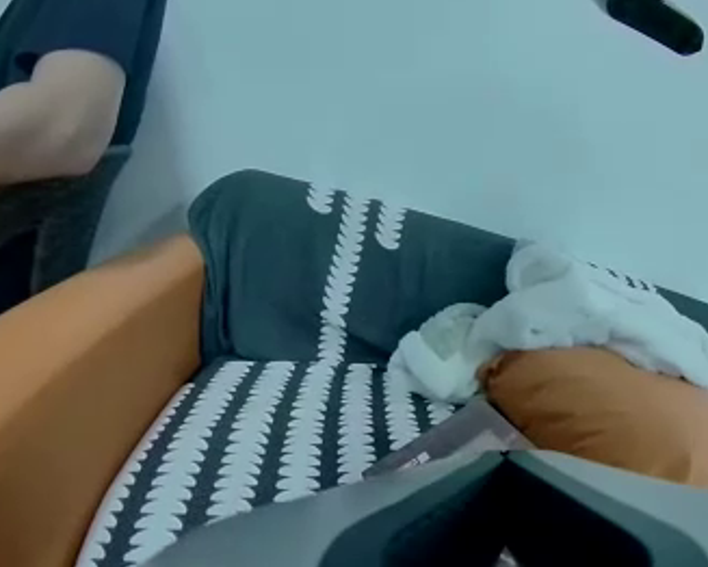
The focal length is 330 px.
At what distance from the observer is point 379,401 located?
48.7 centimetres

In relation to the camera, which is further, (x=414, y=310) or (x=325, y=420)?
(x=414, y=310)

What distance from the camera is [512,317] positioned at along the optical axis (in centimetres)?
44.9

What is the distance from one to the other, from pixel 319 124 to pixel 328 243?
214mm

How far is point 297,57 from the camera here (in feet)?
1.805

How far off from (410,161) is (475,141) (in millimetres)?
131

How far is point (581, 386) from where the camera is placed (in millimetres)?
338

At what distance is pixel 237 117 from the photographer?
0.587 m

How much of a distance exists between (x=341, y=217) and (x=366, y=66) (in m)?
0.275

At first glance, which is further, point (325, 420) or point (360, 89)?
point (360, 89)

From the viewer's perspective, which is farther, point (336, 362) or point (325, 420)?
point (336, 362)

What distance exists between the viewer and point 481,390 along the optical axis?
0.472 m

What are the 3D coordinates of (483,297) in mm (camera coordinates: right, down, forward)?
(228, 26, 562)

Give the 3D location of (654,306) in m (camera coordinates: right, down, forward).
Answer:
(0.600, 0.048, 0.480)

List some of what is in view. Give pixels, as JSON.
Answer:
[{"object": "dark shirt", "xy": [50, 40]}]

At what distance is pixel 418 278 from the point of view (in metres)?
0.565

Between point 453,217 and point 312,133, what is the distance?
0.991ft

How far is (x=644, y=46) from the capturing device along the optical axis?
0.459 meters
